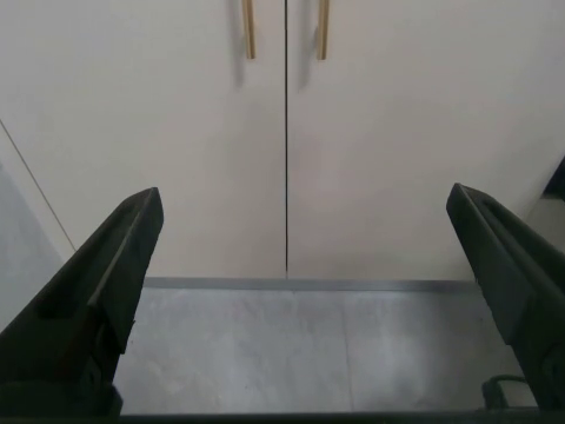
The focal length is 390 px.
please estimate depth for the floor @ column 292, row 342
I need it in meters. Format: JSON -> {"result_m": 0.824}
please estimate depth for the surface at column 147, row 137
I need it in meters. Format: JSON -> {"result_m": 0.544}
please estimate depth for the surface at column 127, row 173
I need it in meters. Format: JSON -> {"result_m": 0.590}
